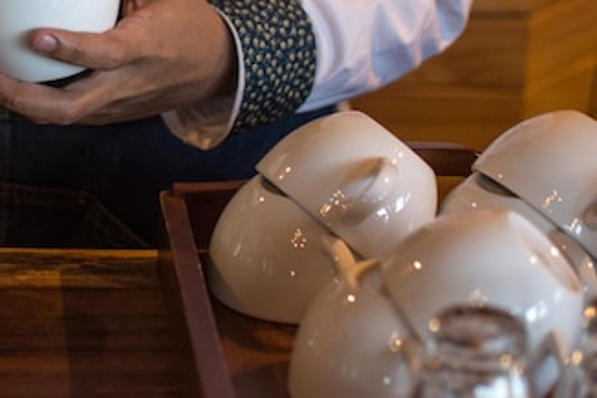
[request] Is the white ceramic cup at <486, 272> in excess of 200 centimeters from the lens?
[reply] no
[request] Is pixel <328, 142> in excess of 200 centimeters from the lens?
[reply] no
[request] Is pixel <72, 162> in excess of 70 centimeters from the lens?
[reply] yes
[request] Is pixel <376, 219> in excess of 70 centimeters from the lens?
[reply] yes
